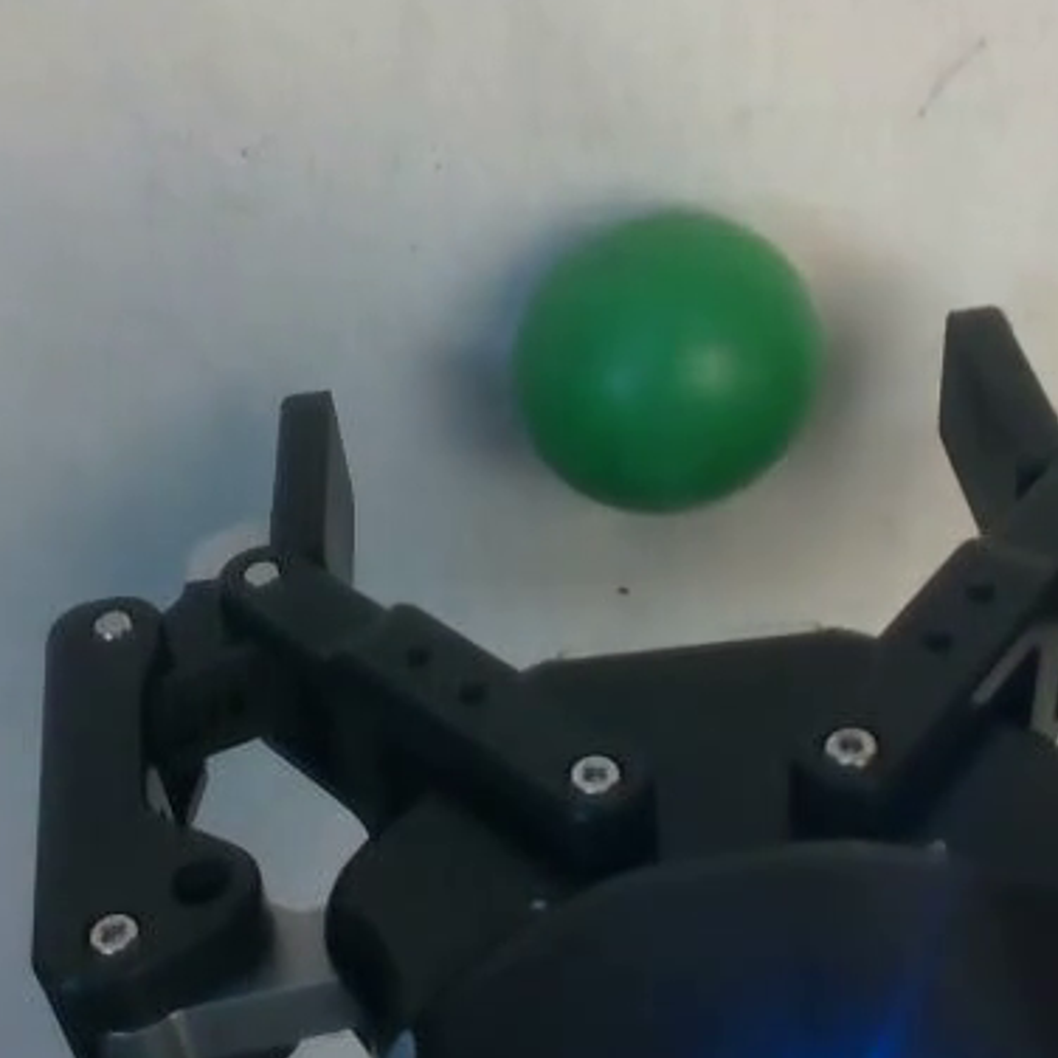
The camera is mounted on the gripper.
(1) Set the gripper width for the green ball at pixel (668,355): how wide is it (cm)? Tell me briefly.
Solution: The estimated width of the green ball at pixel (668,355) is 4.4 cm.
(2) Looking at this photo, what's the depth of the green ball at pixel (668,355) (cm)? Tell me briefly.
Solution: Along the camera's viewing axis, the green ball at pixel (668,355) is 23.1 cm out.
